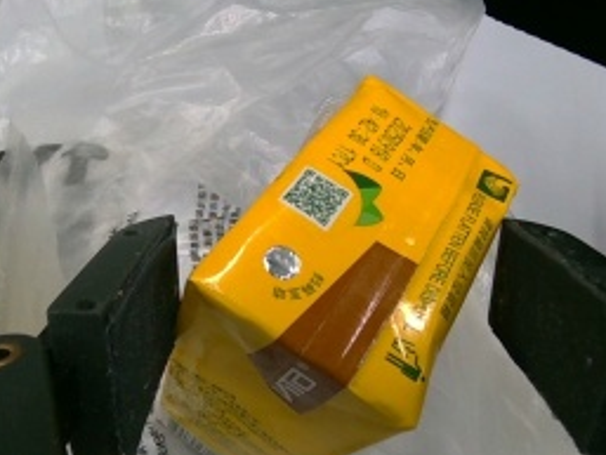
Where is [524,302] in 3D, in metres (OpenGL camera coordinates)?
(0.040, -0.014, -0.092)

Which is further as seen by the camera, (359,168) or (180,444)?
(180,444)

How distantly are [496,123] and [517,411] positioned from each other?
158 millimetres

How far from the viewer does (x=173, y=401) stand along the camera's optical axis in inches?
4.63

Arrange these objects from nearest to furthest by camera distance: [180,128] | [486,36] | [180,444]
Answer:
[180,444] → [180,128] → [486,36]

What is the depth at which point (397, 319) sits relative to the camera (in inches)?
3.16

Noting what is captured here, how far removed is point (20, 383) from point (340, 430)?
0.169ft

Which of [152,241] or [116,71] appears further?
[116,71]

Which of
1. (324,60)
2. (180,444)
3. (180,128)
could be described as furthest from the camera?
(324,60)

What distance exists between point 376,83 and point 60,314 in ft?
0.251

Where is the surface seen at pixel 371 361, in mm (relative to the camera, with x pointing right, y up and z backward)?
(10, -20, -76)

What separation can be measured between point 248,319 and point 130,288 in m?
0.018

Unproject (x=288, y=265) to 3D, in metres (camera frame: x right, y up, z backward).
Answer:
(-0.002, -0.006, -0.080)

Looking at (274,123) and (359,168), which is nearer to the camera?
(359,168)

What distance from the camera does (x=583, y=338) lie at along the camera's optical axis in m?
0.076

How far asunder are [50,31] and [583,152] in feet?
0.899

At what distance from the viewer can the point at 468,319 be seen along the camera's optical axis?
0.214 m

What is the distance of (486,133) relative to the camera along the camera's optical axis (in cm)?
28.1

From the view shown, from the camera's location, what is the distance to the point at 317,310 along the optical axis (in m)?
0.078

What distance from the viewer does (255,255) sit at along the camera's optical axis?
0.080 metres

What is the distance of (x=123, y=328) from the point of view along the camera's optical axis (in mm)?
69

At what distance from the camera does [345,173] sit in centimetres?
9.3

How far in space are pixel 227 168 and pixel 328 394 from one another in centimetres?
12.8
